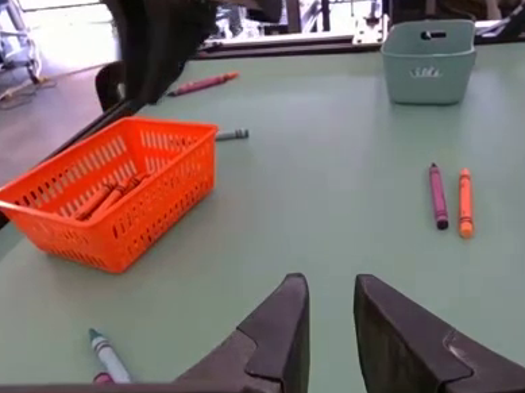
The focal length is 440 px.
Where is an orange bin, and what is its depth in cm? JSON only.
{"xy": [158, 150], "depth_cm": 44.0}
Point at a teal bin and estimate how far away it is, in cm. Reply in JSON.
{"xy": [425, 38], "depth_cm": 63.0}
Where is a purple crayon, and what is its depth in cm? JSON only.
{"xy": [437, 191], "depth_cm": 37.2}
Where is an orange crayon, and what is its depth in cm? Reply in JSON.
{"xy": [467, 228], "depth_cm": 32.9}
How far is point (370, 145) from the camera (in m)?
0.476
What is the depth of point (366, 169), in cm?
43.5
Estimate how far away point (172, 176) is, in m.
0.363
